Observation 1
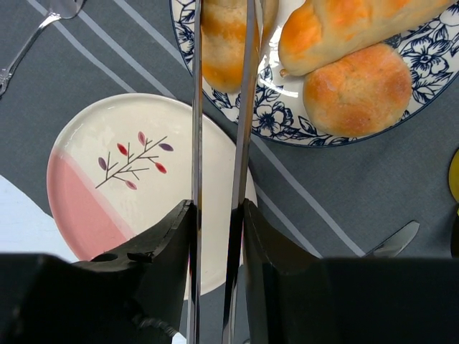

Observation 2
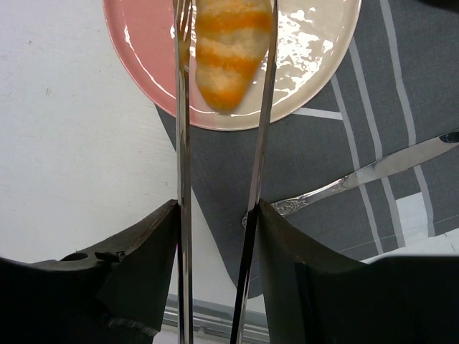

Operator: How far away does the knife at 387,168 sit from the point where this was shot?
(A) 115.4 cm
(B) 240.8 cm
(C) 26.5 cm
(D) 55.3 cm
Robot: C
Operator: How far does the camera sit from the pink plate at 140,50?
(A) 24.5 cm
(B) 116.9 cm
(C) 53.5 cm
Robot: A
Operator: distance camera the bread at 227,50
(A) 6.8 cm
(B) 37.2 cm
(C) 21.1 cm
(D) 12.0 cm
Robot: C
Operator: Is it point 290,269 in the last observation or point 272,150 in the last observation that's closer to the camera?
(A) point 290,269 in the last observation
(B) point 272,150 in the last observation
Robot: A
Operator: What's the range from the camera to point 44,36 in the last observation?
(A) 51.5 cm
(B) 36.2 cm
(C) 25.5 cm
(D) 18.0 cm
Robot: C
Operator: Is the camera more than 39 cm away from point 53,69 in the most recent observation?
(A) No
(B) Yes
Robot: A
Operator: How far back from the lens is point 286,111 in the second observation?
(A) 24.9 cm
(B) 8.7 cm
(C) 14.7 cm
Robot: A
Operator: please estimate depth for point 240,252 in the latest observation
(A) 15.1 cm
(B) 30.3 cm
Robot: B
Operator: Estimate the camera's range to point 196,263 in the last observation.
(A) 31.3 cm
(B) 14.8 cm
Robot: A
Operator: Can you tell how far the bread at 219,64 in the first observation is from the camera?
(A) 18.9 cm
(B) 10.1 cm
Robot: A
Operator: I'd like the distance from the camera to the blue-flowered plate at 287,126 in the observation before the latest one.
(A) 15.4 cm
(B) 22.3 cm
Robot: B
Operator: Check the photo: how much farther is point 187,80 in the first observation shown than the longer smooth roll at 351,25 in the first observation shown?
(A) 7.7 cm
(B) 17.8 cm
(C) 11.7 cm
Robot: A
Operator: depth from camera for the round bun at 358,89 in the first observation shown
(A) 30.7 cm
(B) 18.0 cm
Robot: B
